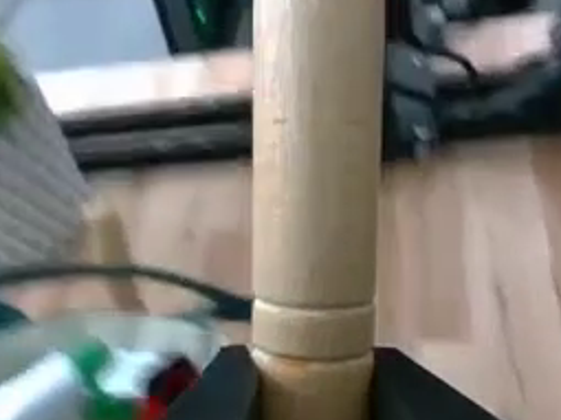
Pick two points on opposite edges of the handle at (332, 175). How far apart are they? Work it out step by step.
Physical size ≈ 1.7 cm
Edge pixels: (254, 175), (377, 175)
Size in pixels = 377 - 254 = 123 px
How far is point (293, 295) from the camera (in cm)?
9.5
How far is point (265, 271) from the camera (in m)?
0.098
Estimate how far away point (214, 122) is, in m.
0.672
